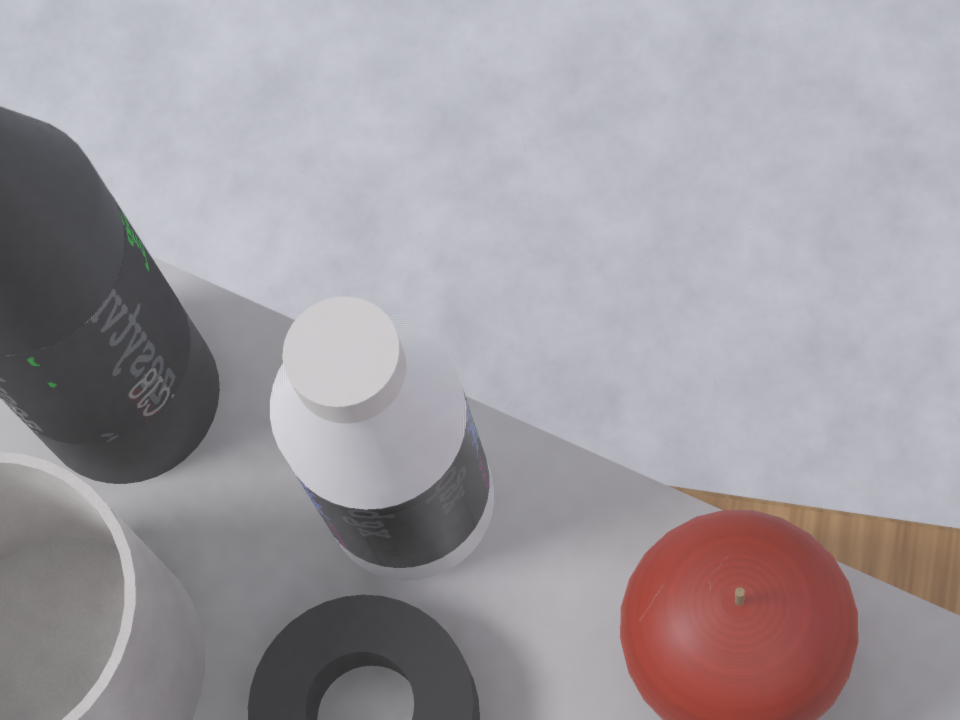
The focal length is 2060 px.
> What's the distance to the bottle at [382, 439] from the camera position?
538 mm.
> Distance from camera to the spot at [797, 443] minus distance to the spot at [85, 248]: what is it?
997 mm.
> From this vantage point, how far off is the spot at [238, 271]?
1624 mm.
